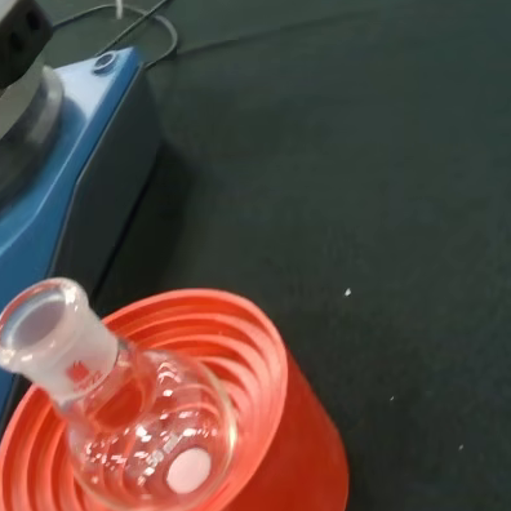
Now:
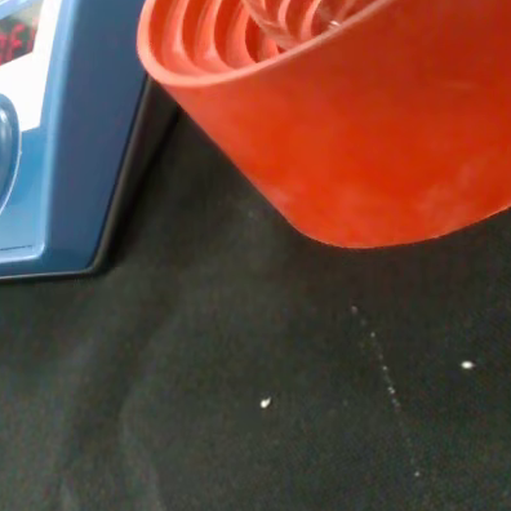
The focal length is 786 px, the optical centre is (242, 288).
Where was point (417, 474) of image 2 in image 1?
out of view
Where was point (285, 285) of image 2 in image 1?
out of view
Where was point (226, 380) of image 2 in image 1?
out of view
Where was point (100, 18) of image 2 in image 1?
out of view
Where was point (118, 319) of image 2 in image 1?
out of view
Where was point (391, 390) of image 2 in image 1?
out of view
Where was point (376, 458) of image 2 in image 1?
out of view
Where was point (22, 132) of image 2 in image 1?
out of view
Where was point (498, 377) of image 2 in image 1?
out of view
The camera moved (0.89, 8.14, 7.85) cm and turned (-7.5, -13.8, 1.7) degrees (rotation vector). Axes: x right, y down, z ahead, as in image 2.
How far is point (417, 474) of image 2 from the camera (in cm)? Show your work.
Same point in image 1: out of view, so can't triangulate
Estimated depth ≈ 12.9 cm
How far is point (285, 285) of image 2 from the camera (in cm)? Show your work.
Same point in image 1: out of view, so can't triangulate
Estimated depth ≈ 17.3 cm
